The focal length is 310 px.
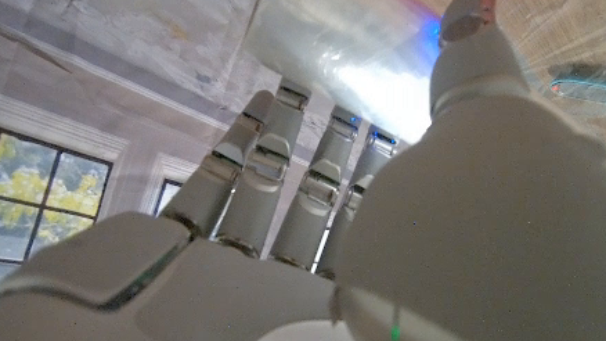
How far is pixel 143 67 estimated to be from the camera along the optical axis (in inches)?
15.81

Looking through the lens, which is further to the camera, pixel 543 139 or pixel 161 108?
pixel 161 108

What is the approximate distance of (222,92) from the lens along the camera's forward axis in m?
0.461

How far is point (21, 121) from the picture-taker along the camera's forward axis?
0.342 m

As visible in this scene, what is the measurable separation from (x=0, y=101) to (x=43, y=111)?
0.116 ft

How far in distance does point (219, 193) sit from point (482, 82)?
0.285ft

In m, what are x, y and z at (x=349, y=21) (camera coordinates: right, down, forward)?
(0.015, -0.044, 0.102)

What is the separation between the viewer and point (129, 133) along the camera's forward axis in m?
0.399

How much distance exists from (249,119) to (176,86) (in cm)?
33.5

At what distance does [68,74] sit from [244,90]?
0.708ft

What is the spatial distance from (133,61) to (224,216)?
1.212 ft

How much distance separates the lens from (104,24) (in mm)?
376

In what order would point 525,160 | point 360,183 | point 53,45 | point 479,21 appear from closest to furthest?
point 525,160, point 479,21, point 360,183, point 53,45

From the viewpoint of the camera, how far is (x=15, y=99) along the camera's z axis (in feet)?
1.109

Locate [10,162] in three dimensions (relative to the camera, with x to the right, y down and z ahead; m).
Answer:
(-0.323, -0.007, 0.340)

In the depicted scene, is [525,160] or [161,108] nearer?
[525,160]

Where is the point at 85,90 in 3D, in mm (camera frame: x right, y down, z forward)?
(-258, -86, 370)

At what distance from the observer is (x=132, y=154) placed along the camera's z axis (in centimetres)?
40.3

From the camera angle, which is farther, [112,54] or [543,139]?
[112,54]

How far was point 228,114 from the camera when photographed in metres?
0.470

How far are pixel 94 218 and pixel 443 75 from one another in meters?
0.436

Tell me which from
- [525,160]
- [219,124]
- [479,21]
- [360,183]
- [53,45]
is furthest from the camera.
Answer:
[219,124]

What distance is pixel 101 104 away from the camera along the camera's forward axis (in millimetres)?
380
